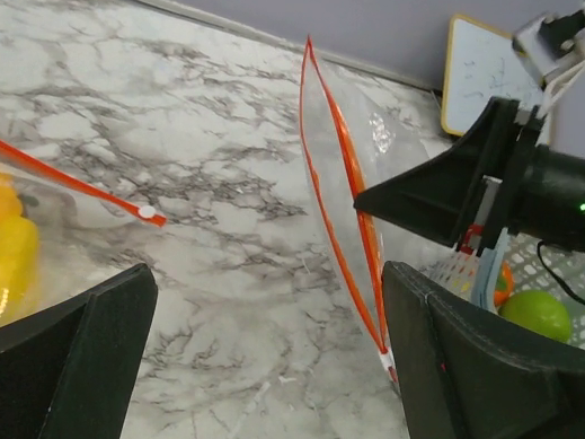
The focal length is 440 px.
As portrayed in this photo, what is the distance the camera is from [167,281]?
433mm

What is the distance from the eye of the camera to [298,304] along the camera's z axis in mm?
485

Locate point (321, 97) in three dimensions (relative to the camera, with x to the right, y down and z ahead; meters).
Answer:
(0.022, -0.093, 0.338)

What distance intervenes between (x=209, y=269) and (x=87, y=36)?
346mm

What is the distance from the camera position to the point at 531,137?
25.3 centimetres

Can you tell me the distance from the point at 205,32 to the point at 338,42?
0.251m

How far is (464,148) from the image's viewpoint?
0.284 meters

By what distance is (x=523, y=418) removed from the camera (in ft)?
0.206

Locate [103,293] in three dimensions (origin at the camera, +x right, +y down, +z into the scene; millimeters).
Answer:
(-47, 19, 109)

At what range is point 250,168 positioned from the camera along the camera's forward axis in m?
0.558

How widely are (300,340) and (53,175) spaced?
29.7cm

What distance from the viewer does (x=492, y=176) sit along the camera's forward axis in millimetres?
276

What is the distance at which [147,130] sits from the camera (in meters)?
0.517

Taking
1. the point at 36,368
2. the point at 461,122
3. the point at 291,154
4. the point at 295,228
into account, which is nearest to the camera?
the point at 36,368

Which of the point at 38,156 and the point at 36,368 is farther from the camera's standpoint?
the point at 38,156

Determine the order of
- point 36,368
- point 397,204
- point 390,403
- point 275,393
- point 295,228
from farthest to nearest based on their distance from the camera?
point 295,228 → point 390,403 → point 275,393 → point 397,204 → point 36,368

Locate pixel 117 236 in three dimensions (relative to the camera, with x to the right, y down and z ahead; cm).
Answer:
(-17.3, 1.7, 43.4)

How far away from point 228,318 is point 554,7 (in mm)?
814

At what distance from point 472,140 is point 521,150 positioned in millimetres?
32

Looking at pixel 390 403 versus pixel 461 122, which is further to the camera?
pixel 461 122

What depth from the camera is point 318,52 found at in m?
0.780

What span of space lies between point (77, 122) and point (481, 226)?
426mm

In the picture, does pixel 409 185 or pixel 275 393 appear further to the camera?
pixel 275 393
